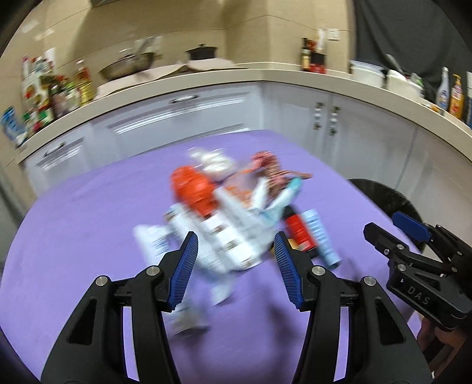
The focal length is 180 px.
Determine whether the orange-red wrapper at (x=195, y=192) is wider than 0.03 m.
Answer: yes
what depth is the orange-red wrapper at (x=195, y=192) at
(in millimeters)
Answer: 222 mm
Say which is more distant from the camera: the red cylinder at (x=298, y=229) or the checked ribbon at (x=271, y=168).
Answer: the checked ribbon
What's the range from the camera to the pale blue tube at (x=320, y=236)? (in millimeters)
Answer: 186 mm
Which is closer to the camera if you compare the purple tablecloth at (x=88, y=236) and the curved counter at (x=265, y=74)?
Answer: the purple tablecloth
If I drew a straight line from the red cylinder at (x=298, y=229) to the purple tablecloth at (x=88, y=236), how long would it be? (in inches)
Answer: 11.7 in
